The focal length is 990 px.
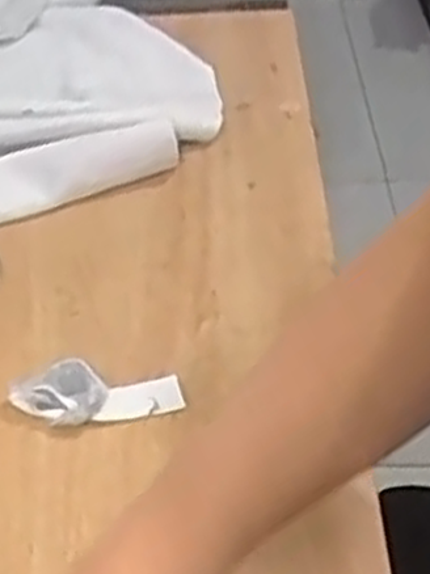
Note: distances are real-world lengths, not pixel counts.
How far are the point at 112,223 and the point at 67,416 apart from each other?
0.196 m

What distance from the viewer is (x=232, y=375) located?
586 mm

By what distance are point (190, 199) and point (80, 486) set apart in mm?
268

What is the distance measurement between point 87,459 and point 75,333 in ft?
0.346

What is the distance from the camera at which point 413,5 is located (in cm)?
273.6

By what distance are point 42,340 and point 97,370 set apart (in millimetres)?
46

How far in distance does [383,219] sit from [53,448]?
1.706 metres

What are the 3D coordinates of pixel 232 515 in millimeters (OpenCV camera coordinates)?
(7, 83, 356)

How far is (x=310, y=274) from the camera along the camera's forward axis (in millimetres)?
656

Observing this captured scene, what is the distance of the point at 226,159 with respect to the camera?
0.763m

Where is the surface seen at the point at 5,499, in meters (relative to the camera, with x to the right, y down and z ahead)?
(-0.112, 0.113, 0.514)

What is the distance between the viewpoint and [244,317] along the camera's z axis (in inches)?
24.60

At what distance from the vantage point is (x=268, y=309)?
2.060ft

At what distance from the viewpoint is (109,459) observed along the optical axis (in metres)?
0.541

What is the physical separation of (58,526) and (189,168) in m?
0.334

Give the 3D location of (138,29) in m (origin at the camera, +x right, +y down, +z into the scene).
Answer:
(-0.071, -0.233, 0.938)

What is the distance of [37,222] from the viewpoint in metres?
0.701

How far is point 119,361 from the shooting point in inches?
23.57
